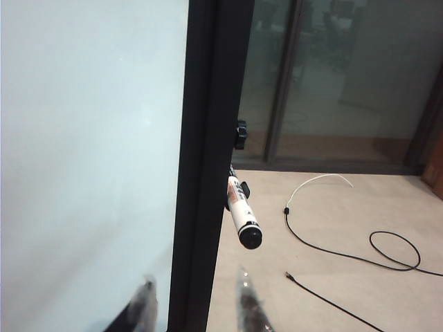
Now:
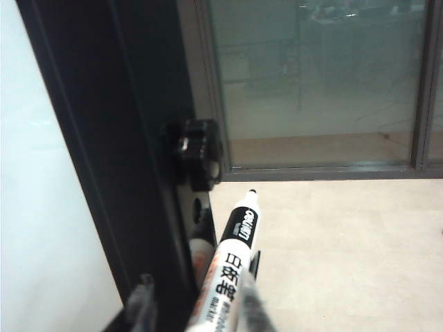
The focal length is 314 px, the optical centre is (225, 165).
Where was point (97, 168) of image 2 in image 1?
[211, 136]
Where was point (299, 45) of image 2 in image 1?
hidden
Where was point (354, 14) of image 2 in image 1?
hidden
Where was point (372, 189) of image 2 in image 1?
hidden
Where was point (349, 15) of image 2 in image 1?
hidden
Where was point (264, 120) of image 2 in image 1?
hidden
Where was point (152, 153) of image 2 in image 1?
[235, 132]
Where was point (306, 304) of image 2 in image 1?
hidden
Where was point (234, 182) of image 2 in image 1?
hidden
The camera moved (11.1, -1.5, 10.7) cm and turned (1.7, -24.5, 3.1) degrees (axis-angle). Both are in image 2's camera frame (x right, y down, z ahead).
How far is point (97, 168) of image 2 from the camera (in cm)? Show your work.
Same point in image 1: (211, 136)
Lens distortion: small
With the camera's turn undone = (211, 136) rotated by (-1.7, 24.5, -3.1) degrees = (350, 141)
Disparity in x = 350 - 97 = 253 px
Pixels from centre = 350 - 225 = 125 px
Depth = (focal length × move right - pixels from centre × move ahead) / disparity = (314 × 11.1 - 125 × 10.7) / 253 = (3485.4 - 1337.5) / 253 = 2147.9 / 253 = 8.5 cm
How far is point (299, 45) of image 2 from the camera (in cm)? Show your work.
Same point in image 1: hidden, so can't triangulate
Estimated depth ≈ 155.9 cm
